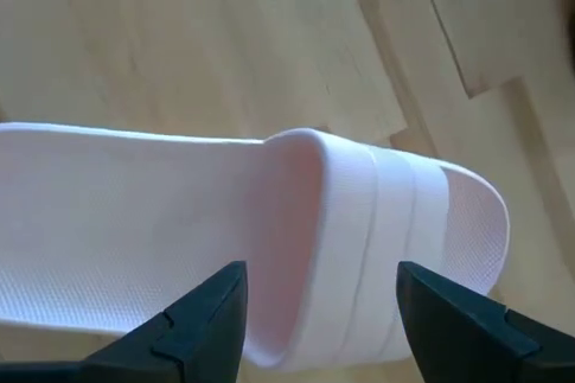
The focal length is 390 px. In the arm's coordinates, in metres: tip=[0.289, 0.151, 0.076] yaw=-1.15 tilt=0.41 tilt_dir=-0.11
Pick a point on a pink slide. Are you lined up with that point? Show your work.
Pink slide: pixel (82, 219)
Where the gripper would land: (312, 267)
Offset right in the picture ≈ -0.084 m
Offset up in the picture ≈ 0.017 m
Picture right, in the arm's axes = (cos(yaw), sin(yaw)) = (cos(-1.15), sin(-1.15)) = (0.408, -0.913)
Picture up, in the arm's axes = (-sin(yaw), cos(yaw)) = (0.913, 0.408)
Move = offset right × picture right + offset up × picture up = -0.084 × (0.408, -0.913) + 0.017 × (0.913, 0.408) = (-0.019, 0.084) m
New position = tip + move = (0.289, 0.151) + (-0.019, 0.084) = (0.270, 0.235) m
Length of the move = √((-0.019)² + 0.084²) = 0.086 m
Lined up (within 0.02 m)? 0.086 ≥ 0.02, so no
